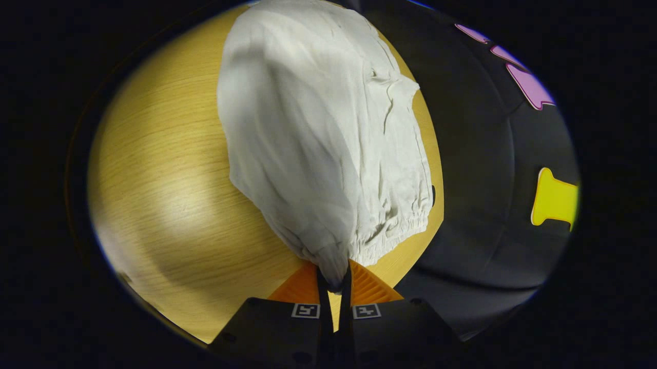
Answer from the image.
| 3D distance between the spot at (434, 166) and the spot at (327, 118) (m) | 0.358 |
| closer: the gathered elastic waist at (395, 233) or the spot at (311, 199) | spot at (311, 199) |
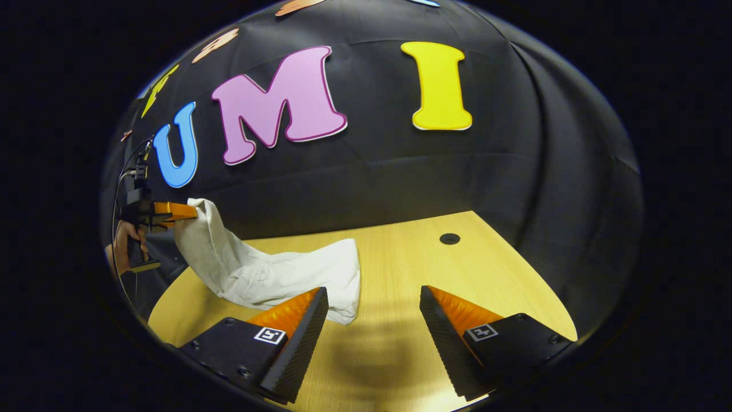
| 3D distance between the spot at (364, 122) and the worktop at (400, 269) (m) | 0.389 |
| closer: the spot at (379, 330) or the spot at (364, 122) | spot at (379, 330) |
